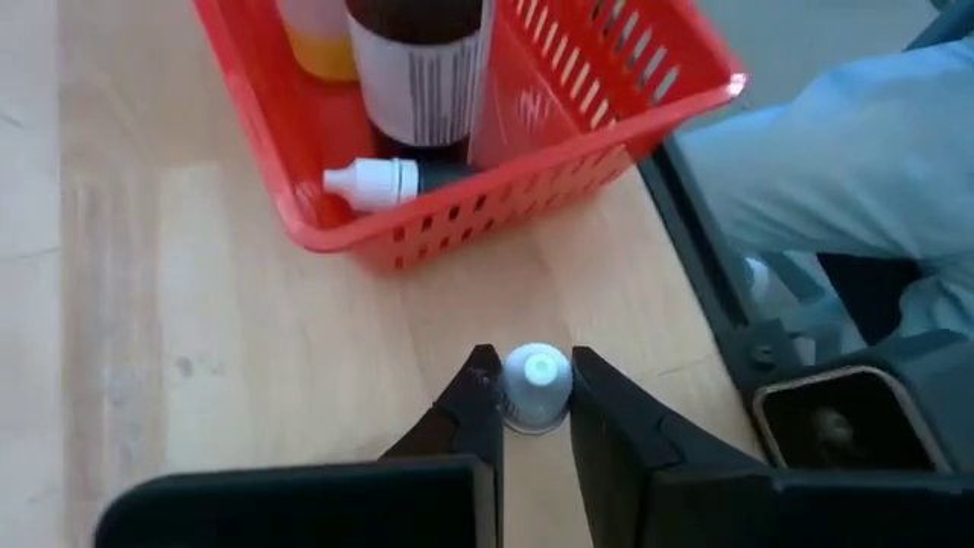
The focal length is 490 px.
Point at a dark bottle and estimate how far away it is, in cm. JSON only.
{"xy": [420, 38], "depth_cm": 10.7}
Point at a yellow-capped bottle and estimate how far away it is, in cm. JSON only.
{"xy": [323, 40], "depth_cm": 15.3}
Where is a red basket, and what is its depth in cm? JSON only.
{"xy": [603, 75], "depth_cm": 15.7}
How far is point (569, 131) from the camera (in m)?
0.176
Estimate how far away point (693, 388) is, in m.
0.148
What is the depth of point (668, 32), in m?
0.130
